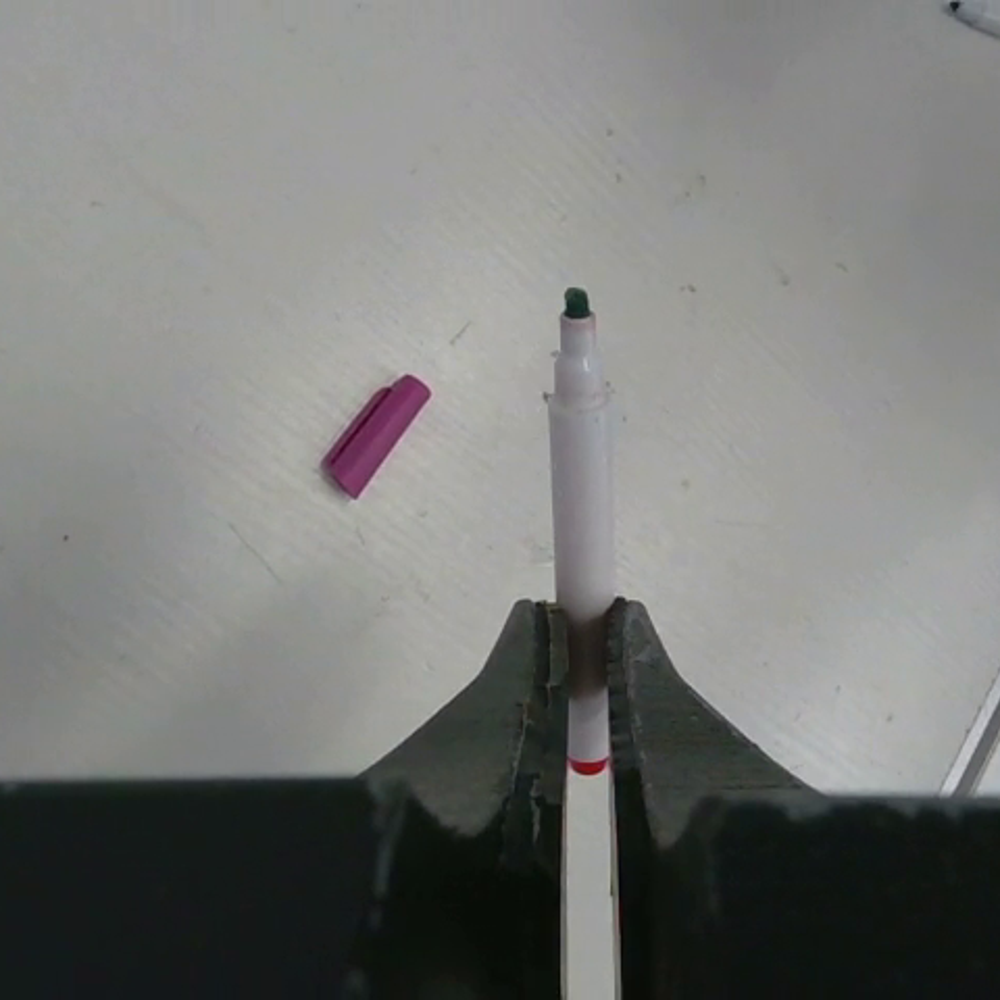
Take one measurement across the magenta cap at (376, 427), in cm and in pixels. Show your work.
Physical span ≈ 4.2 cm
Opposite edges: (335, 485), (414, 375)
Apparent span = √((414 − 335)² + (485 − 375)²) = 135 px
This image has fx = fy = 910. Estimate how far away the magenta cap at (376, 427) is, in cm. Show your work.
Depth = focal length × physical span / apparent span = 910 × 4.2 / 135 = 28.3 cm
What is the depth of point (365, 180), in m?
0.29
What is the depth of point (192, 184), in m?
0.27
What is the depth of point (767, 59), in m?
0.35
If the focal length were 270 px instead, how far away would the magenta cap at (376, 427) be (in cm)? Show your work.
Depth = focal length × physical span / apparent span = 270 × 4.2 / 135 = 8.4 cm
